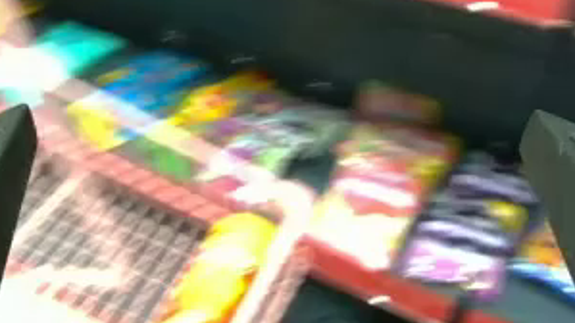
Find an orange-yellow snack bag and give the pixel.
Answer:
[199, 312]

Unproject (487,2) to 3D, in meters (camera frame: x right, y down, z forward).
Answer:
(0.155, -0.124, 0.505)

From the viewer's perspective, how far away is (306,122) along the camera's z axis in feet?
3.047

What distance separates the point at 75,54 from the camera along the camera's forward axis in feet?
3.266

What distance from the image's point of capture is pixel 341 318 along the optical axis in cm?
114.4

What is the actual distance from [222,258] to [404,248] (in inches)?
10.97

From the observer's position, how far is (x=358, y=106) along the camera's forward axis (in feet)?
3.176

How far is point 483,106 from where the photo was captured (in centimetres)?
89.2

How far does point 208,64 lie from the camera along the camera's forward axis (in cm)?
102.5

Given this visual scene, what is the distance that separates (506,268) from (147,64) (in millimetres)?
602

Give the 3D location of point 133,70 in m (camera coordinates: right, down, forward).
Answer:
(-0.243, -0.145, 0.977)

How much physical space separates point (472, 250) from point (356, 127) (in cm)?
23.9

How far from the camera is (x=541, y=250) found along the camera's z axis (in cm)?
76.4

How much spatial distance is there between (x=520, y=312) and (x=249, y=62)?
0.561 meters

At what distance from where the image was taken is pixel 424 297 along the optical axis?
75.6cm
